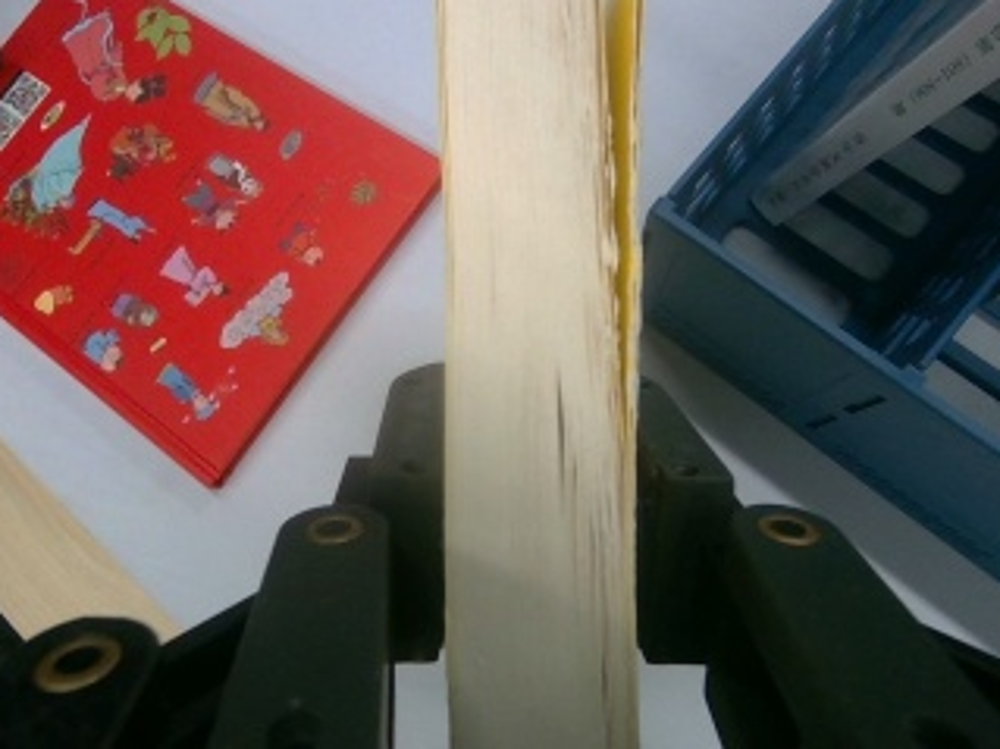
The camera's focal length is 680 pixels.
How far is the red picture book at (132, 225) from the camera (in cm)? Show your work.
Physical span ≈ 17.4 cm
Edge pixels: (41, 350), (259, 55)
Span in the image = √((259 − 41)² + (350 − 55)²) = 367 px
Depth = focal length × physical span ÷ span in the image = 680 × 17.4 ÷ 367 = 32.2 cm
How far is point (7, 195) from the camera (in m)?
0.334
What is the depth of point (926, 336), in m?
0.194
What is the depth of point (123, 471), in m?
0.305
